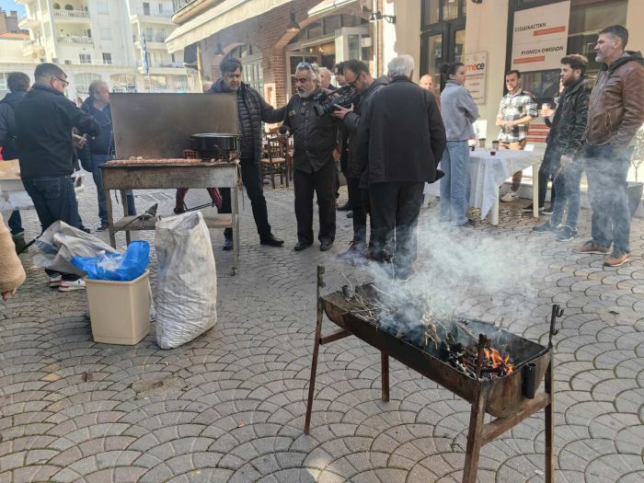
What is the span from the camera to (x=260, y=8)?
9148 mm

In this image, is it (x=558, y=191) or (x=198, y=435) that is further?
(x=558, y=191)

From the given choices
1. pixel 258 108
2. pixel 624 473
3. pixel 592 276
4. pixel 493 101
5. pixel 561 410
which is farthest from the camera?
pixel 493 101

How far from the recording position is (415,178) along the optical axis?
439cm

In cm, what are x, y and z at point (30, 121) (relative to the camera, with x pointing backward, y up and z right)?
(-483, 123, -298)

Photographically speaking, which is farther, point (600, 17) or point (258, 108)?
point (600, 17)

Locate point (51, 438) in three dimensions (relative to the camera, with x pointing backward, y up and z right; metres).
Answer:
(-2.56, -1.07, -1.47)

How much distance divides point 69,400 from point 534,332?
3.26 m

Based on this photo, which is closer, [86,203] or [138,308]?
[138,308]

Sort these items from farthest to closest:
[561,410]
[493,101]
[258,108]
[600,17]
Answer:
[493,101]
[600,17]
[258,108]
[561,410]

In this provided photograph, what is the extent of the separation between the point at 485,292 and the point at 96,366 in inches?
131

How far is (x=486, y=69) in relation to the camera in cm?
825

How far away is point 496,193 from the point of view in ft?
20.7

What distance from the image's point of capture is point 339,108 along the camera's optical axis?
512cm

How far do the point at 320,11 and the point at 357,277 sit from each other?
7130mm

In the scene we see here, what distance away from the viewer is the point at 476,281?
4.66 m

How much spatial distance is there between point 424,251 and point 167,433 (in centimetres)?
379

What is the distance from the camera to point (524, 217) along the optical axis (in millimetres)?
6891

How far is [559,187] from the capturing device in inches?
232

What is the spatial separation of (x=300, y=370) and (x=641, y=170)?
254 inches

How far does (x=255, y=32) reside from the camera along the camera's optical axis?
1488 centimetres

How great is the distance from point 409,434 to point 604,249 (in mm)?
3804

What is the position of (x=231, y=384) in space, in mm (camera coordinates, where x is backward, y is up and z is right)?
(-3027, -917, -582)
